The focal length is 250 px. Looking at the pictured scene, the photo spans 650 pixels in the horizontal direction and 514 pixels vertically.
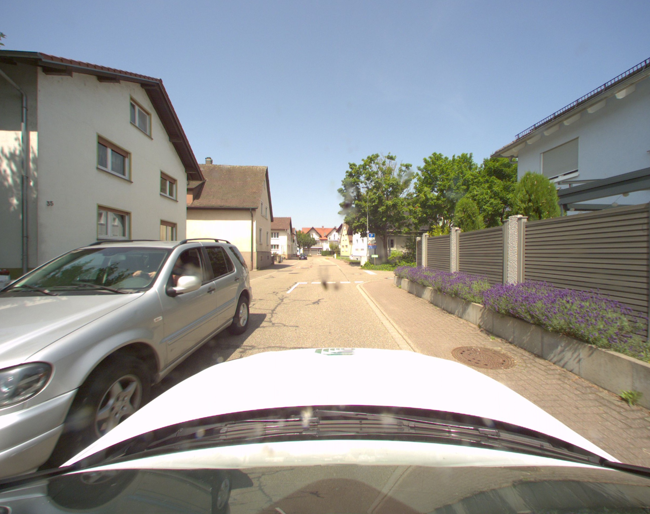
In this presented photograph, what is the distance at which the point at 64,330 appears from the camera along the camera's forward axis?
1895mm

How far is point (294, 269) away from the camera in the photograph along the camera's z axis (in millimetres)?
24125

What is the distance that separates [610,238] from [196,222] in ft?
76.8

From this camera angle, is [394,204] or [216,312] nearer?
[216,312]

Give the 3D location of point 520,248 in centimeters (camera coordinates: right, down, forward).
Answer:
(364, -16, 451)

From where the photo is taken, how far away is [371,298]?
8054 mm

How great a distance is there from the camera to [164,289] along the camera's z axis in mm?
2762

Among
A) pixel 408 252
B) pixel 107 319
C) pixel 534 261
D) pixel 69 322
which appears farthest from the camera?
pixel 408 252

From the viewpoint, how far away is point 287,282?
13.1m

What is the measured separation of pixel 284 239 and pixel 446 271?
1792 inches

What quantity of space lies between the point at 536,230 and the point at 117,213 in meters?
14.7

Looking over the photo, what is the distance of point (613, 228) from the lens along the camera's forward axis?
3.01 m

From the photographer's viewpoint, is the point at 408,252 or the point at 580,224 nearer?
the point at 580,224

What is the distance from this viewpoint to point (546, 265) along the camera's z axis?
3.98 m

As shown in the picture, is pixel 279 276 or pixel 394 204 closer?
pixel 279 276

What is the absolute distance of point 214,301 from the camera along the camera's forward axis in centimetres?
359

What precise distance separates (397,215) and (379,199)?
2432 millimetres

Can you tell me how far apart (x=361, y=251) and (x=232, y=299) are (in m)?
31.7

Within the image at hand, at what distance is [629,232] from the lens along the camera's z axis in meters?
2.84

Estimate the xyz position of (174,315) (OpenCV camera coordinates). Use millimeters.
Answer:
(-1622, 618, 2740)

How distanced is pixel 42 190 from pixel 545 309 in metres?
12.8

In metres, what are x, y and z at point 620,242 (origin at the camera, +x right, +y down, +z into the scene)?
(3.63, -0.17, 2.95)

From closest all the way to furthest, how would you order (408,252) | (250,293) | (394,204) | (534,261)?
(534,261) < (250,293) < (394,204) < (408,252)
